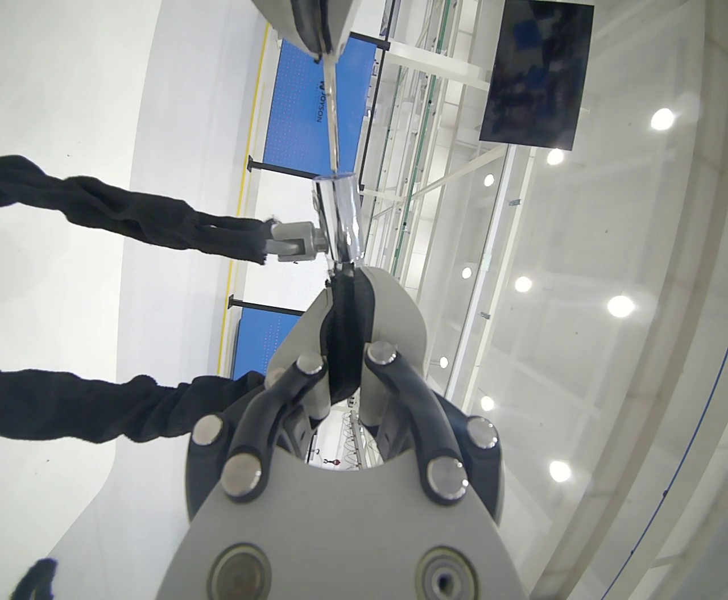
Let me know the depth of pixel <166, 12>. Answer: About 107.5 centimetres from the camera.
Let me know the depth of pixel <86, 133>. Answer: About 27.3 centimetres from the camera.
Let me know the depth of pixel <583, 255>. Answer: About 348.9 centimetres from the camera.
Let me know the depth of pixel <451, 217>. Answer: About 453.2 centimetres from the camera.
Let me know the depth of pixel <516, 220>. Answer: About 348.0 centimetres from the camera.
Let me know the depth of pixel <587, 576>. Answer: About 311.2 centimetres from the camera.
